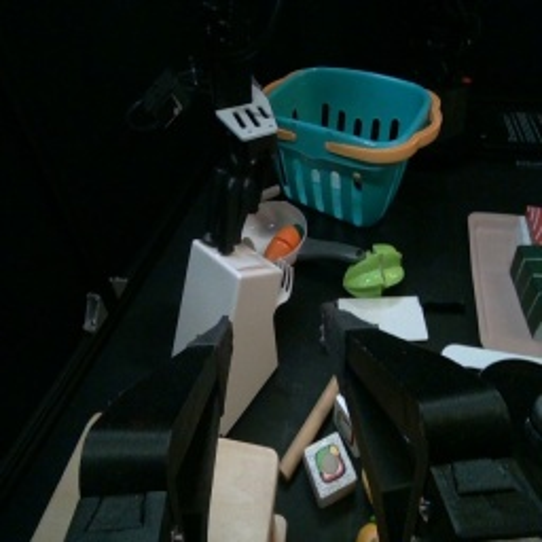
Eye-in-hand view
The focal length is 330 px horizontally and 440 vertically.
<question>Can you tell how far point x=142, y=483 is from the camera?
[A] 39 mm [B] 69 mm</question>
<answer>B</answer>
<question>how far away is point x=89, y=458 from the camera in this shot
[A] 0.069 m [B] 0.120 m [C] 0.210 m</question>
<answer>A</answer>
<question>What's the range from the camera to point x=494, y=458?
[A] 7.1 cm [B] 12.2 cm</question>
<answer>A</answer>
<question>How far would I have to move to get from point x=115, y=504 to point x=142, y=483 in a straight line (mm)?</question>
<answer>6 mm</answer>
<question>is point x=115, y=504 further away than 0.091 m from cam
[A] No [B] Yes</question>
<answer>A</answer>
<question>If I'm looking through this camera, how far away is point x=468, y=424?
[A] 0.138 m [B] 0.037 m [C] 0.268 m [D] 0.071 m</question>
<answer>D</answer>
